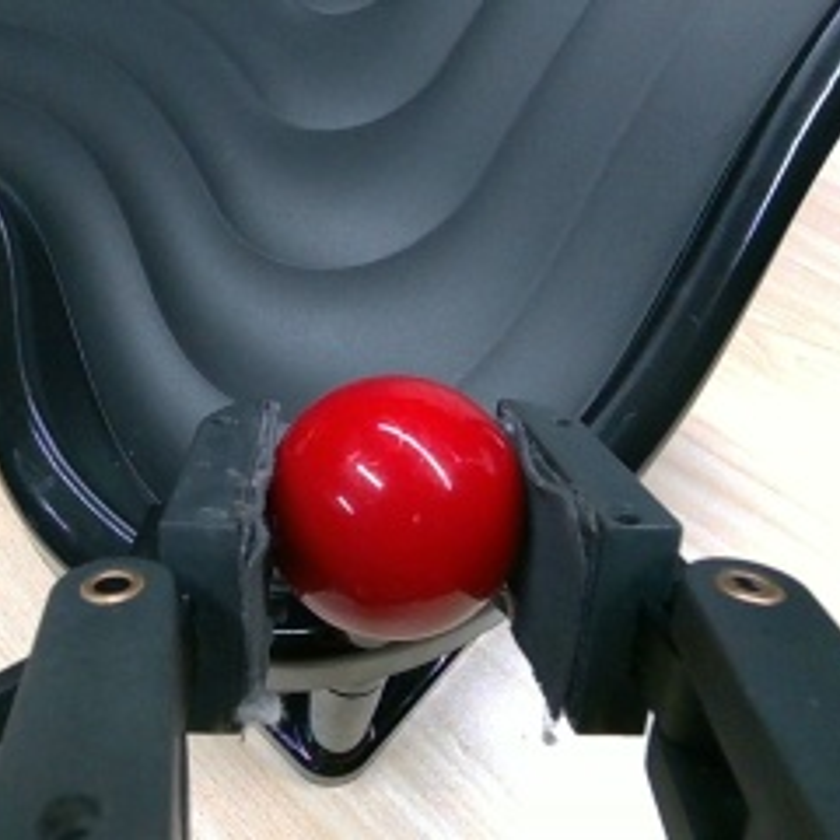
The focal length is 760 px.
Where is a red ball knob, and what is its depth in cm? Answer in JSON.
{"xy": [397, 484], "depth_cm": 8.4}
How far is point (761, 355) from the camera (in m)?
0.29
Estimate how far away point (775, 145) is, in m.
0.12
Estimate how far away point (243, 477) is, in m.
0.08
